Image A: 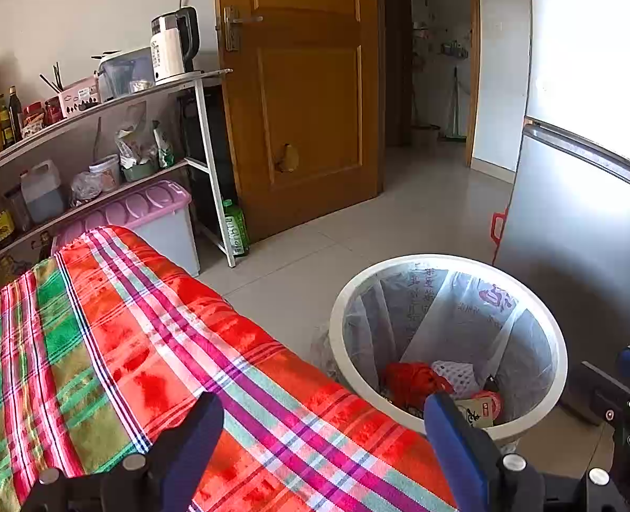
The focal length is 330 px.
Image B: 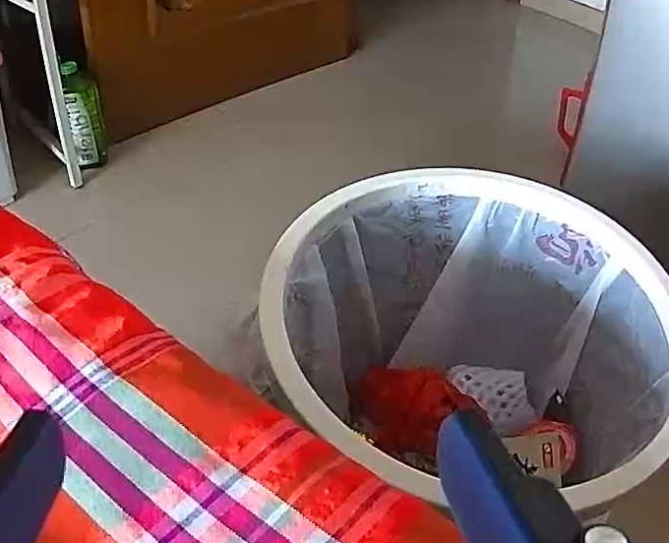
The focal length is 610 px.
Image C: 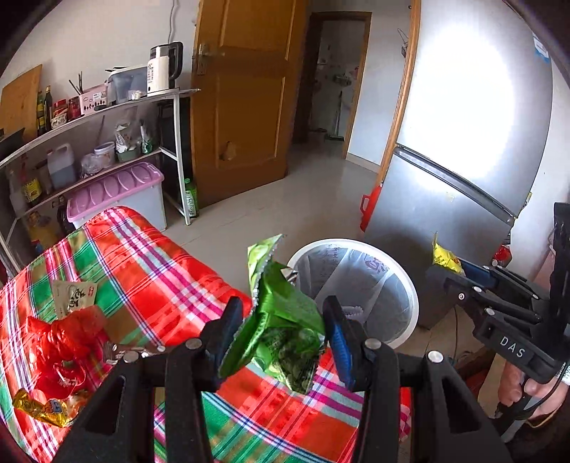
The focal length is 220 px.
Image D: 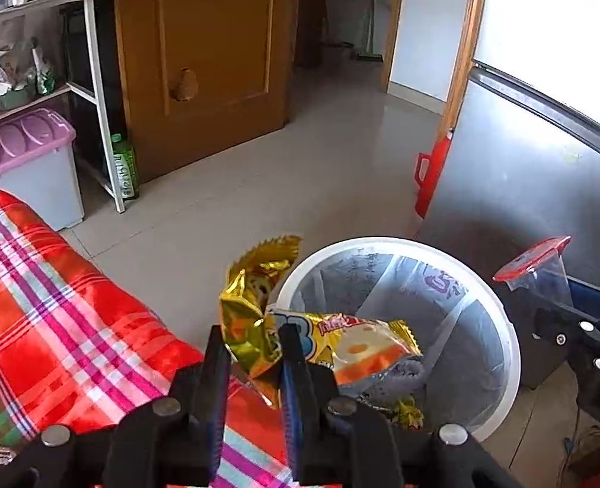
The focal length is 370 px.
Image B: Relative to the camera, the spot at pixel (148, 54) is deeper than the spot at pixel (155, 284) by 23.6 cm.
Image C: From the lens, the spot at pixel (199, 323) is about 21.3 cm away.
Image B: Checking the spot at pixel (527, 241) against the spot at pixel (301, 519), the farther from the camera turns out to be the spot at pixel (527, 241).
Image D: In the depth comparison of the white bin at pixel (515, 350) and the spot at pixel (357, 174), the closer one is the white bin at pixel (515, 350).
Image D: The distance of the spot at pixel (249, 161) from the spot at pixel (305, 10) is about 176.9 cm.
